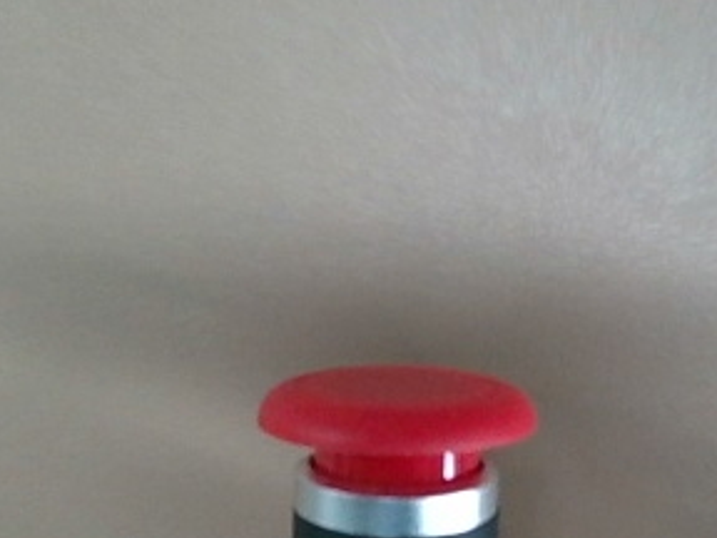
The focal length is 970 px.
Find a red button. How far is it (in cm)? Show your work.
Location: (389, 429)
Endpoints: (267, 430), (531, 430)
Size in the image = 531 − 267 = 264 px
Real size ≈ 4.0 cm
Distance from the camera = focal length × real size ÷ size in the image = 970 × 4.0 ÷ 264 = 14.7 cm
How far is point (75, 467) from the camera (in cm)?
21.8
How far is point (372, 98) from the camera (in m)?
0.203
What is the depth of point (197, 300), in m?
0.211
